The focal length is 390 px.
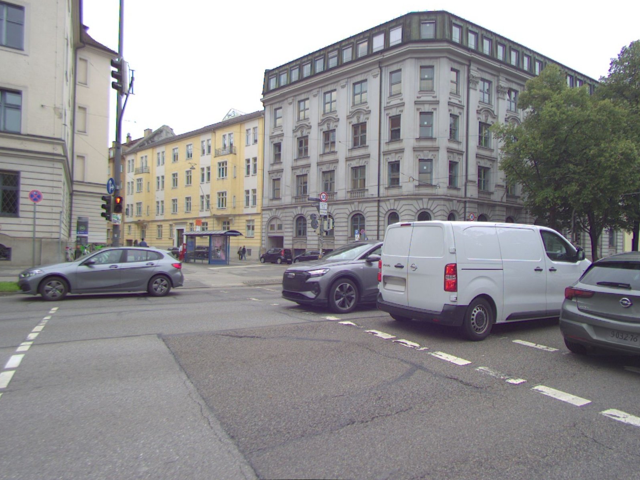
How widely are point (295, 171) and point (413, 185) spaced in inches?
573

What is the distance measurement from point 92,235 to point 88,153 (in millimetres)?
7028

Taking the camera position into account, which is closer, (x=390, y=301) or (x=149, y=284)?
(x=390, y=301)

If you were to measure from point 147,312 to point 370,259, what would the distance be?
4.77m

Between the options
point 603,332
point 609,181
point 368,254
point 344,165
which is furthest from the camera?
point 344,165

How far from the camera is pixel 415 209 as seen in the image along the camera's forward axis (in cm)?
3640

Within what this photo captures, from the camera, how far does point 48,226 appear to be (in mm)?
20247

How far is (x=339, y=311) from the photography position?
8.45 meters

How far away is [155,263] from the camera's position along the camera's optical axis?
11.5 m

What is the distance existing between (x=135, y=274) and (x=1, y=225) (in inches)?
526

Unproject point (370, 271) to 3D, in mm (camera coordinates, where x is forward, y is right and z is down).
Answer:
(6491, 823, 498)

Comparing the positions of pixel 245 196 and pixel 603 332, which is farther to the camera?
pixel 245 196

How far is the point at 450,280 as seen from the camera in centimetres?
592

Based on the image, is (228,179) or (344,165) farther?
(228,179)

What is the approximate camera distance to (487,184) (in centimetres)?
3980

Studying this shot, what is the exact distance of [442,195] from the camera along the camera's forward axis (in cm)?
3605

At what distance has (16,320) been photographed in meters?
7.03

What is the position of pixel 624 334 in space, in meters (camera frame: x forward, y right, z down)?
(4.33, 3.26, 0.98)

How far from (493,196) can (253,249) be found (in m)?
27.7

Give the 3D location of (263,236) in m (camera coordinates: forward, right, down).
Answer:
(48.20, -6.97, -0.46)

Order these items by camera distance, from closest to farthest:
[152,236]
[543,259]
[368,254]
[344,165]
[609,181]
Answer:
[368,254] → [543,259] → [609,181] → [344,165] → [152,236]

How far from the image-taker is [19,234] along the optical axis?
64.3 feet

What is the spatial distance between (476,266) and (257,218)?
44.2m
